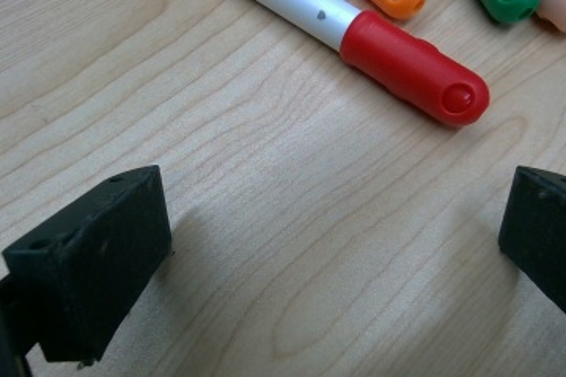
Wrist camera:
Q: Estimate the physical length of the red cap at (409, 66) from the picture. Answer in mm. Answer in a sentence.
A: The estimated length of the red cap at (409, 66) is 46 mm.
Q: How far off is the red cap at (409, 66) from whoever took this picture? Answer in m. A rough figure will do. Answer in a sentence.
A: The distance between the lens and the red cap at (409, 66) is 0.10 m.
